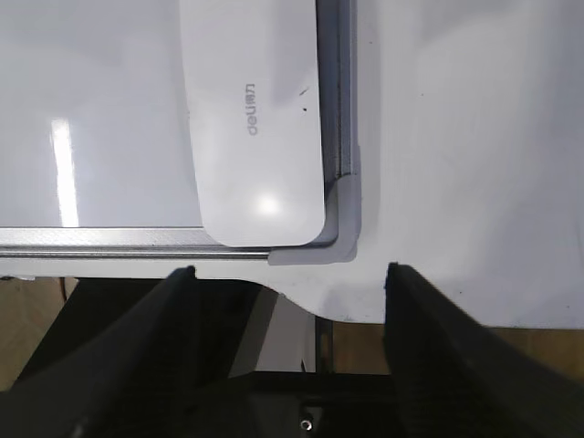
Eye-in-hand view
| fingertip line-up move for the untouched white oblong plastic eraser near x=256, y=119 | 1 cm to the left and 2 cm up |
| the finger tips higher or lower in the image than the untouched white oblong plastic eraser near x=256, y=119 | lower |
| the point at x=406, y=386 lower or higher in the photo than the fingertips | lower |
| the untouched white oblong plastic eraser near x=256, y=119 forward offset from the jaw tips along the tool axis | 10 cm |
